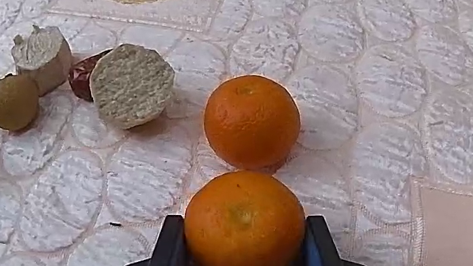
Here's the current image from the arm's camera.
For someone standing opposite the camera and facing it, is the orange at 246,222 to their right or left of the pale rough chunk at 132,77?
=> left
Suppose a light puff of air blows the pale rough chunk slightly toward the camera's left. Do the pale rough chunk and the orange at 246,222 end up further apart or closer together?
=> further apart
